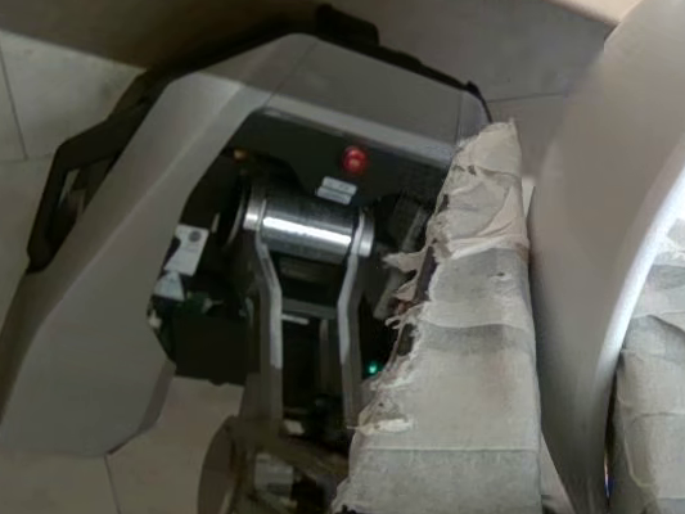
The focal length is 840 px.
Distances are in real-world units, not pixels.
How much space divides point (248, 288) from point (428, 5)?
45.6cm

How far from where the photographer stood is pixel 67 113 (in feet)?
3.624

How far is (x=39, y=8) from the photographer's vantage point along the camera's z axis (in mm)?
1040

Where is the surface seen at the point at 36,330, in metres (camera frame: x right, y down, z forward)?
(-0.323, 0.078, 0.966)

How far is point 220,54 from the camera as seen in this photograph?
0.887 m

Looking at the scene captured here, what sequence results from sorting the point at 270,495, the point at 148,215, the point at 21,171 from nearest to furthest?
1. the point at 270,495
2. the point at 148,215
3. the point at 21,171

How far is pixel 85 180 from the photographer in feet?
3.062

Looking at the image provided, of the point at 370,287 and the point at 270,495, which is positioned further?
the point at 370,287

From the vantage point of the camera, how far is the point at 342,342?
1.004 m

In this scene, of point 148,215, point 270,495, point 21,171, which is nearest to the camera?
point 270,495

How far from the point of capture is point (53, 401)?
101.5 centimetres

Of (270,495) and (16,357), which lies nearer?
(270,495)

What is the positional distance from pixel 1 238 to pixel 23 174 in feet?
0.319

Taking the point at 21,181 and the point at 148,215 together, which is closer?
the point at 148,215

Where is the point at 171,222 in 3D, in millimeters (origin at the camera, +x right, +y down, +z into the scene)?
(-180, -38, 944)

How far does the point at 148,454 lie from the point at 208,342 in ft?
1.192

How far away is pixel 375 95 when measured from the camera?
0.919 meters

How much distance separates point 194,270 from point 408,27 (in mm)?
437

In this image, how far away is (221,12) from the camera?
108.3 centimetres

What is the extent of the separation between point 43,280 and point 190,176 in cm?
20.0

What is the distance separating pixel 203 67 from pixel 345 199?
8.53 inches

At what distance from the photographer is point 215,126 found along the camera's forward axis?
90.3 cm

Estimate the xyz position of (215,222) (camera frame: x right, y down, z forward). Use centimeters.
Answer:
(-14.3, -4.1, 100.4)
